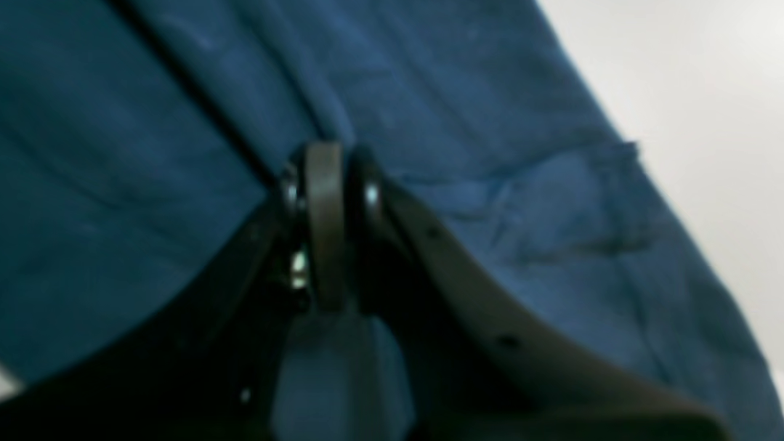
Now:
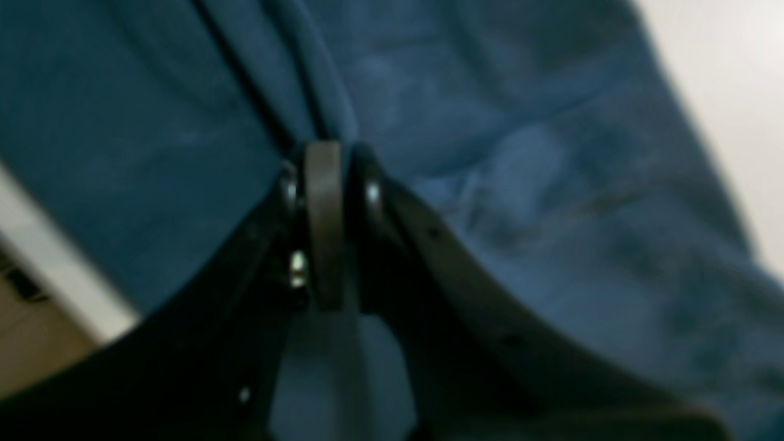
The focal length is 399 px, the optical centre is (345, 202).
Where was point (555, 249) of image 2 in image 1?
hidden
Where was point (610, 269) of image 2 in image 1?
hidden
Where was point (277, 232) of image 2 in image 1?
on the gripper
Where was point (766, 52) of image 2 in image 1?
[695, 108]
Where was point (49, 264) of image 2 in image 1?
out of view
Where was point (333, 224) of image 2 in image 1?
on the gripper
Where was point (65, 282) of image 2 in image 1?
out of view
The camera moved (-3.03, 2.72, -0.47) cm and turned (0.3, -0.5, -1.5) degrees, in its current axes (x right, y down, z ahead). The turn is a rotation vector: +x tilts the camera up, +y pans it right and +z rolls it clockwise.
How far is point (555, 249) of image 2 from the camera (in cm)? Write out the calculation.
Same point in image 1: hidden, so can't triangulate
Depth by eye ~ 13.6 cm
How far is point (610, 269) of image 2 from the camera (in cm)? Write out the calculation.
Same point in image 1: hidden, so can't triangulate
Depth by eye ~ 14.1 cm
